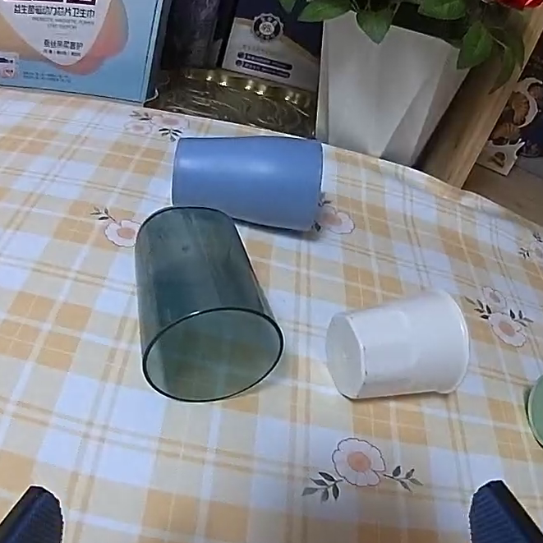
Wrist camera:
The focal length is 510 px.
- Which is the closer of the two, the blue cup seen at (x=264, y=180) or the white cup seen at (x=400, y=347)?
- The white cup.
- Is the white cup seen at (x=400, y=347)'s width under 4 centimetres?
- Nope.
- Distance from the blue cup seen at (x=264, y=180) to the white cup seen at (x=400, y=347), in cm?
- 15.9 centimetres.
